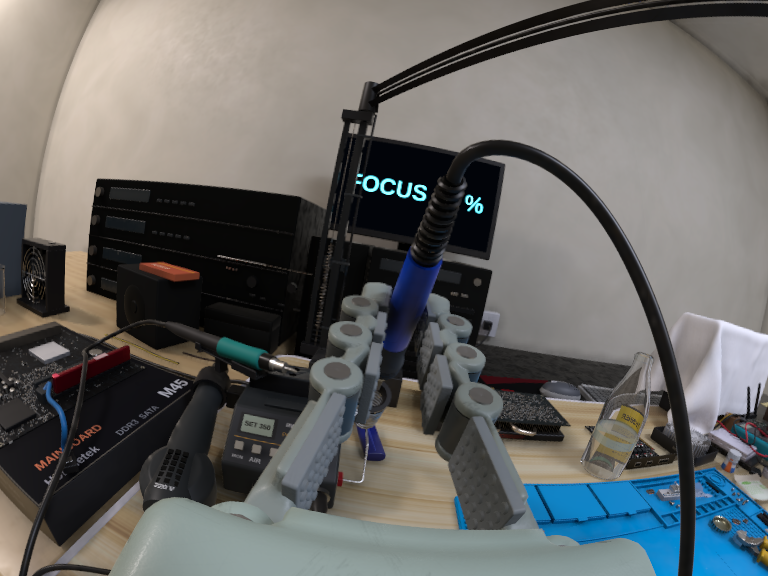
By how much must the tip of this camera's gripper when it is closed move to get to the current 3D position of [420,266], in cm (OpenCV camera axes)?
(0.5, -2.5, -2.8)

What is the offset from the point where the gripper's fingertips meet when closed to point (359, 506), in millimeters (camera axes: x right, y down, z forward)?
(-29, 170, 98)

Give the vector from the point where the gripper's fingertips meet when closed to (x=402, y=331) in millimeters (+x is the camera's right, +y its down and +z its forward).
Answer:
(0, 3, 8)

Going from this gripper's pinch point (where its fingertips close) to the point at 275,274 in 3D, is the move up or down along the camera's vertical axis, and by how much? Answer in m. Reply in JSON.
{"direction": "up", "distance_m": 0.043}

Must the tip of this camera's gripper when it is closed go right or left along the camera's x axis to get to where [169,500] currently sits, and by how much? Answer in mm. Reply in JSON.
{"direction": "left", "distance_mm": 38}

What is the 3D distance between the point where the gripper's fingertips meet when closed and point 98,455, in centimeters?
26.3

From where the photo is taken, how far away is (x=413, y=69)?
1.413 ft

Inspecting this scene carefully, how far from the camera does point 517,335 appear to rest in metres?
1.125

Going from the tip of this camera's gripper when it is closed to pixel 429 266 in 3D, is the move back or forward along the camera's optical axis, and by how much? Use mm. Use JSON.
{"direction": "back", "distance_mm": 28}

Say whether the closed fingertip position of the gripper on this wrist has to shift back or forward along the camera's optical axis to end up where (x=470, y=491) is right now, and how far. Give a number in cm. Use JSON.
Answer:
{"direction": "back", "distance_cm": 7.4}

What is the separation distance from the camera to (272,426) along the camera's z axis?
24.6 centimetres

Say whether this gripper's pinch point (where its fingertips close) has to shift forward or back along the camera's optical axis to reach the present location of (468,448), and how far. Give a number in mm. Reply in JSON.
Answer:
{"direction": "back", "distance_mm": 66}

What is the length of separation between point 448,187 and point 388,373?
13.0cm

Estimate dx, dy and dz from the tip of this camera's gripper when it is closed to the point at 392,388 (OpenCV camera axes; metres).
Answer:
(0.003, 0.119, 0.296)

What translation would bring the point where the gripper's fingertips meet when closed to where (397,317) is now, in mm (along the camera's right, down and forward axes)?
(-2, -4, 0)

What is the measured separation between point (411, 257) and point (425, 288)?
15 millimetres

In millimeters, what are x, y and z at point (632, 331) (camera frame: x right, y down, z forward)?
(1016, 178, 1105)

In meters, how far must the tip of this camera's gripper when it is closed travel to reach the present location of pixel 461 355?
0.042

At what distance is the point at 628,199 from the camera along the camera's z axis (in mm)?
1041
